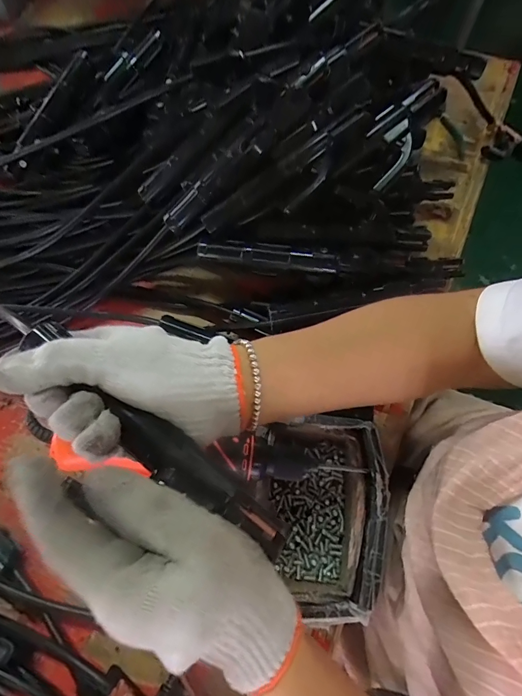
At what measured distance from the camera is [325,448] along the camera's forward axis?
0.405 meters

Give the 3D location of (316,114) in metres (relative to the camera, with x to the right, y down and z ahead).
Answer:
(0.057, -0.240, 0.388)

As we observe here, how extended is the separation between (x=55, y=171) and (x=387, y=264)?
500 millimetres

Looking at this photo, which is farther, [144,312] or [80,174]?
[80,174]

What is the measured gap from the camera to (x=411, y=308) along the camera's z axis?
0.293 m

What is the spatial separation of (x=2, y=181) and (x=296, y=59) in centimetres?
46.0

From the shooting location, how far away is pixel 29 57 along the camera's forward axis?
2.191ft

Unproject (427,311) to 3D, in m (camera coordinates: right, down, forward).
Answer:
(0.128, -0.028, 0.290)

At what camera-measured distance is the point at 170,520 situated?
0.599ft

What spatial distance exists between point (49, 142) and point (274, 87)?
32.4 centimetres

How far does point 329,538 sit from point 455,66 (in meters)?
0.571

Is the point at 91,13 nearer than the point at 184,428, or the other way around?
the point at 184,428

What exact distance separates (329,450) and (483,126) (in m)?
0.540

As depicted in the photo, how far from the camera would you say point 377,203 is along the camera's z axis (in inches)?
15.71

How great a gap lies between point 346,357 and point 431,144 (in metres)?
0.476

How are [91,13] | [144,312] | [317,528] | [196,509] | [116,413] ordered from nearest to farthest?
[196,509] → [116,413] → [317,528] → [144,312] → [91,13]

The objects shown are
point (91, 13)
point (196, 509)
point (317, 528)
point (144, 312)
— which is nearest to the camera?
point (196, 509)

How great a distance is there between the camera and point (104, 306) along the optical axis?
486mm

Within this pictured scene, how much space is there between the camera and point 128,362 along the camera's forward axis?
0.678ft

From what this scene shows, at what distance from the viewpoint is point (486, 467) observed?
0.658ft

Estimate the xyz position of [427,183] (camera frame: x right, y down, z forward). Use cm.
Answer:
(21.7, -21.4, 49.4)

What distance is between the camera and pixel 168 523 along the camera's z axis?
0.181 metres

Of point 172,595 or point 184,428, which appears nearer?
point 172,595
